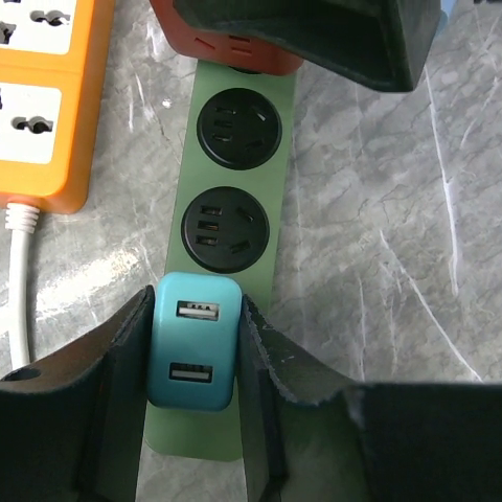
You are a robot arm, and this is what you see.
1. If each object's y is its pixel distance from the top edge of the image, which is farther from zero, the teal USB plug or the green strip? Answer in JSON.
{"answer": "the green strip"}
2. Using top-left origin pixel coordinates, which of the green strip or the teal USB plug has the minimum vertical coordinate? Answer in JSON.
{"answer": "the teal USB plug"}
